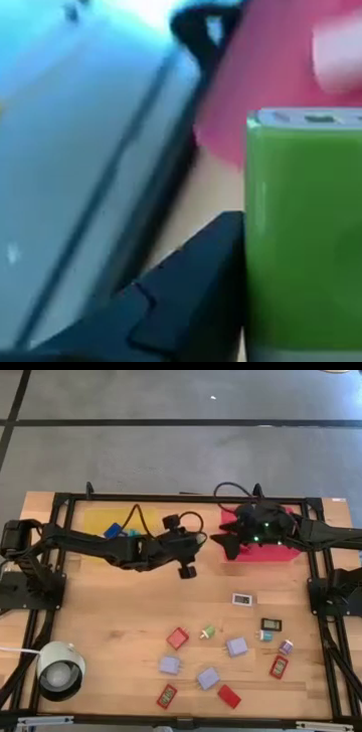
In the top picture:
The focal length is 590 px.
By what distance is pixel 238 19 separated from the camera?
0.451m

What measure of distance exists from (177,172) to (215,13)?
138mm

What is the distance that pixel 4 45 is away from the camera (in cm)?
309.8

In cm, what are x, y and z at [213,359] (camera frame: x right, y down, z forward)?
(0.5, 2.3, 7.7)

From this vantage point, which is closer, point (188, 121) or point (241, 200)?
point (241, 200)

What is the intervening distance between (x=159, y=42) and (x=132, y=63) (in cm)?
13.5

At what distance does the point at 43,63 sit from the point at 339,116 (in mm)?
2772

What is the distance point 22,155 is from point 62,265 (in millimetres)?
684

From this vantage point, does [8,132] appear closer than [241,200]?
No

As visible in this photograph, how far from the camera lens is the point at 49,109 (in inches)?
97.47

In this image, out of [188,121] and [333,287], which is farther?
[188,121]

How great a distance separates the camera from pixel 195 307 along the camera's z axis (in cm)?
7.1

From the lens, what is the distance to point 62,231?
6.465 feet

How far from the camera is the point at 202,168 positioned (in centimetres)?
41.4

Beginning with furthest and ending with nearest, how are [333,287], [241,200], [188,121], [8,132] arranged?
1. [8,132]
2. [188,121]
3. [241,200]
4. [333,287]

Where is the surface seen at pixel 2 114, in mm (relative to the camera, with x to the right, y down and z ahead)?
(-765, -299, 2709)

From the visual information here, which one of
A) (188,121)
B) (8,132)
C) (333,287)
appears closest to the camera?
(333,287)

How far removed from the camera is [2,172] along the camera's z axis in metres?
2.425

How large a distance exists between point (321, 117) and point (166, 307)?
39 mm

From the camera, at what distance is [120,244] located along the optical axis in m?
0.400

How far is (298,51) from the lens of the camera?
0.395 metres

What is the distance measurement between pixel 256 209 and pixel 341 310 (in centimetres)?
1.9

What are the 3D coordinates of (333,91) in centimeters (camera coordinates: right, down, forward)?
(9.8, -5.8, 36.1)
